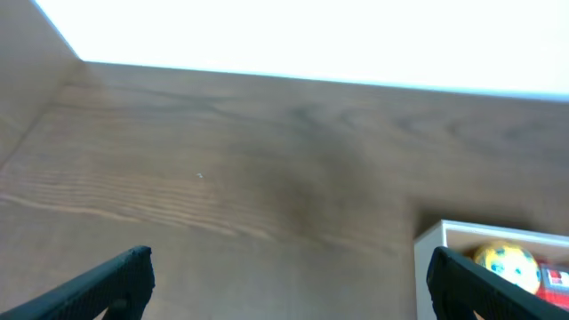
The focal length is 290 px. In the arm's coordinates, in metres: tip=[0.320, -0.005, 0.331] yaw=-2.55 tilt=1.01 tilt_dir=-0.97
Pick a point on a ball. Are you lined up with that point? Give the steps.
Ball: at (502, 257)
Spot straight below the gripper: below the picture
Error right in the picture ≈ 0.253 m
Error up in the picture ≈ 0.063 m
Picture right, in the arm's axes = (cos(yaw), sin(yaw)) = (cos(-2.55), sin(-2.55)) = (-0.830, -0.558)
Picture up, in the arm's axes = (-sin(yaw), cos(yaw)) = (0.558, -0.830)
Move = error right * picture right + error up * picture up = 0.253 * (-0.830, -0.558) + 0.063 * (0.558, -0.830) = (-0.175, -0.193) m
Target = tip + move = (0.320, -0.005) + (-0.175, -0.193) = (0.145, -0.198) m
Distance to move = sqrt((-0.175)^2 + (-0.193)^2) = 0.261 m
Lined up (within 0.02 m)? 0.261 >= 0.02, so no
